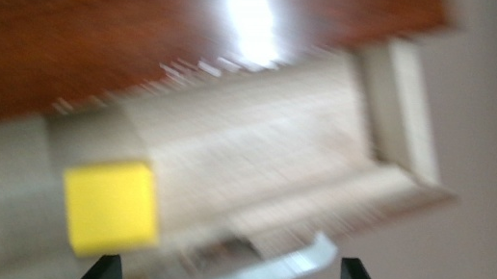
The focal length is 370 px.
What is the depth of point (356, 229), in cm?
26.6
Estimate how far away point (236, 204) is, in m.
0.307
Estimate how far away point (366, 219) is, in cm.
27.0
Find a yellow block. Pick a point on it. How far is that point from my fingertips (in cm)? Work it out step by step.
Where the fingertips would meet: pixel (235, 266), depth ≈ 16.4 cm
Yellow block: pixel (110, 210), depth ≈ 24.0 cm
Ahead = object depth - fingertip depth = 24.0 - 16.4 = 7.6 cm
Right of the fingertips ≈ -8.6 cm
Down from the fingertips ≈ -0.9 cm
Distance = √(ahead² + right² + down²) = √(7.6² + (-8.6)² + (-0.9)²) = 11.5 cm
